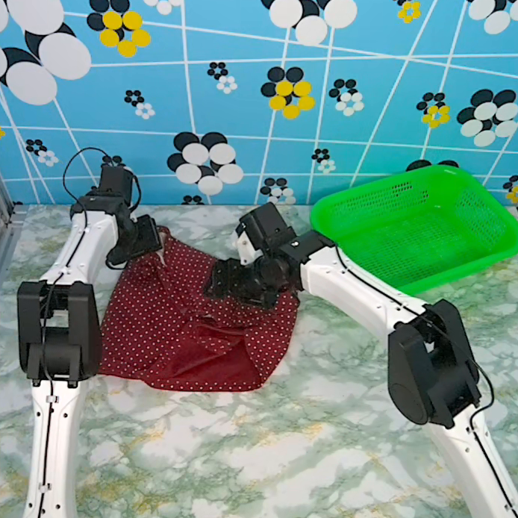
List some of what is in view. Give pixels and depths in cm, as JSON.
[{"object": "green plastic basket", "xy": [418, 228], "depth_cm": 118.6}]
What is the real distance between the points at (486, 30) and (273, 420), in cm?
76.2
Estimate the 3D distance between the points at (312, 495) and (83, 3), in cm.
87.6
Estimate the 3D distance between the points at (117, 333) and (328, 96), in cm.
60.0
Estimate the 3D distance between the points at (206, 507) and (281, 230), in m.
0.44
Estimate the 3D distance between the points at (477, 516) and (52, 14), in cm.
97.6
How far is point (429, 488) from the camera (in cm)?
85.3
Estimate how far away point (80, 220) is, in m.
0.82
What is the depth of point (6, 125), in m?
1.10
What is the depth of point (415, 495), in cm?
84.4
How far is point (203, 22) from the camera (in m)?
0.95
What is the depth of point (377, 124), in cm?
111.4
